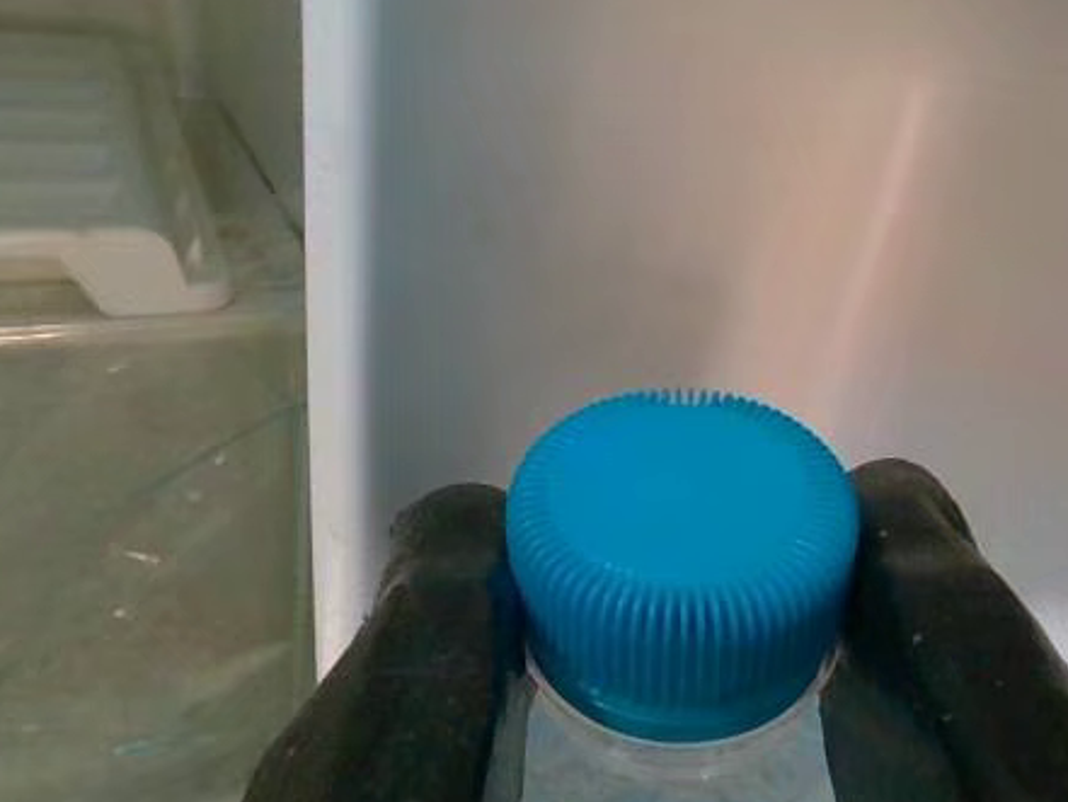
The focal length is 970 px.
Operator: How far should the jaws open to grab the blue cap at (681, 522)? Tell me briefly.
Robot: Approximately 0.027 meters.
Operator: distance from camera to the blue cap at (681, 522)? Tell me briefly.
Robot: Roughly 0.079 meters from the viewpoint.
